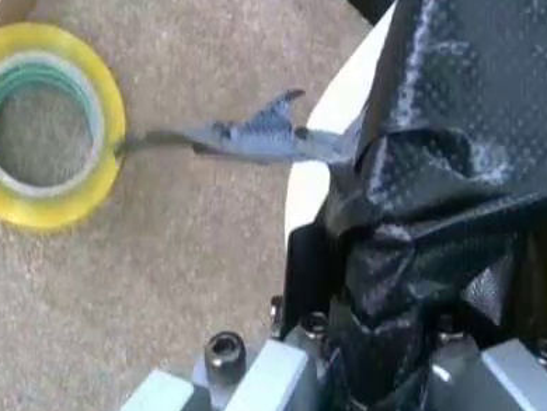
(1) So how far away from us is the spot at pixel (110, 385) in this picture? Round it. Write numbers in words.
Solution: forty centimetres
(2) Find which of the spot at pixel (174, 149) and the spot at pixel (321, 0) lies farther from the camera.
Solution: the spot at pixel (321, 0)
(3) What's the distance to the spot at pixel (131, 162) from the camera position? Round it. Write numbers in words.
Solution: forty-four centimetres
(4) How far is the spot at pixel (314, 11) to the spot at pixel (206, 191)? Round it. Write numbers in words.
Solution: twenty-one centimetres
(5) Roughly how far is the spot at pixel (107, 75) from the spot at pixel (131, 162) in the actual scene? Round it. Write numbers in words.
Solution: seven centimetres
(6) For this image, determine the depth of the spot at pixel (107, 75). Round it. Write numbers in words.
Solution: forty centimetres
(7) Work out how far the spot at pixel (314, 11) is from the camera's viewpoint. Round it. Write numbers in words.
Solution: fifty-three centimetres
